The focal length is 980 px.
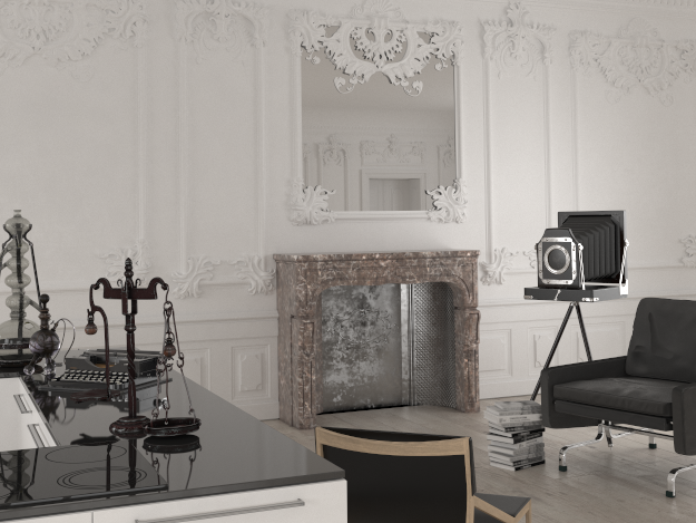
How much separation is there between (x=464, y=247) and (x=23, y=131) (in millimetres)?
3550

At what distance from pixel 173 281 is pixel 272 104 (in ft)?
5.00

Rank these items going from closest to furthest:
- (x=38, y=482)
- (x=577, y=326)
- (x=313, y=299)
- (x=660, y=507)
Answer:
(x=38, y=482)
(x=660, y=507)
(x=313, y=299)
(x=577, y=326)

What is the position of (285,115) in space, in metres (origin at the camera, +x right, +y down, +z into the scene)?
(-0.48, -1.11, 7.46)

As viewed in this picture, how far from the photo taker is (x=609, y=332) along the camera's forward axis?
864cm

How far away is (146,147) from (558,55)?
3664 mm

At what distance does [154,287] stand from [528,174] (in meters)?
5.96

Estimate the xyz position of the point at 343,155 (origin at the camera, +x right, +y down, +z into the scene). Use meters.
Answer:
(-0.03, -0.83, 7.65)

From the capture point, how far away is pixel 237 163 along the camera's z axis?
24.0 feet

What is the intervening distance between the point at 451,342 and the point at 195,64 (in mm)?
2916

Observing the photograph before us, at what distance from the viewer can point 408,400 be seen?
8017 mm

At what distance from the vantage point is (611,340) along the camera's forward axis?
28.4ft

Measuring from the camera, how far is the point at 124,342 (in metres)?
7.03

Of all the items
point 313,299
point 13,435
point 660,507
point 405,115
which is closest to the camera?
point 13,435

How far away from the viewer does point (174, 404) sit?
3.22 meters

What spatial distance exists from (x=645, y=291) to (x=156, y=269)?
438 cm

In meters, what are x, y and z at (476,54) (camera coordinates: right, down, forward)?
(1.06, -1.72, 8.08)

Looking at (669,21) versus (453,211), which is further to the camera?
(669,21)

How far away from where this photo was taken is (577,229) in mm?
6590

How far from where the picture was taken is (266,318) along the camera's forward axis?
24.4 ft

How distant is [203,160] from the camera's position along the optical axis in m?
7.23

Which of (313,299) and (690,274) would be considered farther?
(690,274)

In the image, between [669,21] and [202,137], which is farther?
[669,21]
